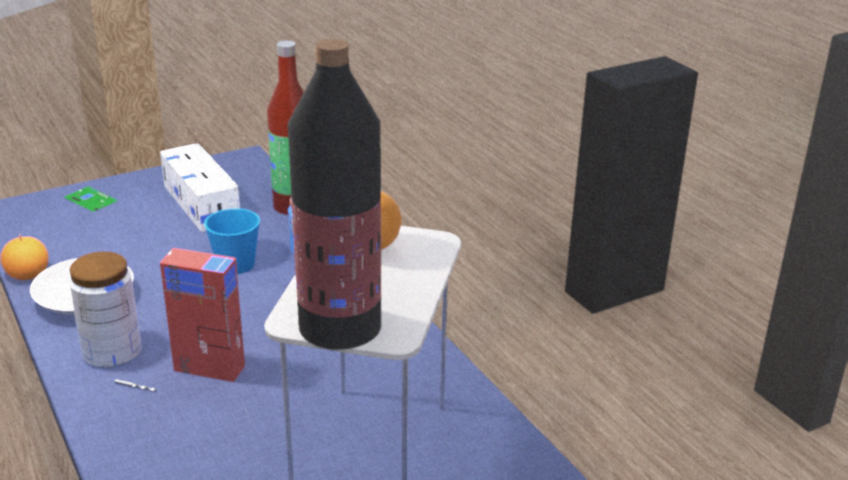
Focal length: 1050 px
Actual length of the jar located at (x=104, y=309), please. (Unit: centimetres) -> 16 cm
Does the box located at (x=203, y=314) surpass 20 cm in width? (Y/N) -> N
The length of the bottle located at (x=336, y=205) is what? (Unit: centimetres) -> 32 cm
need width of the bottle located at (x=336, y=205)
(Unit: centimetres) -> 9 cm
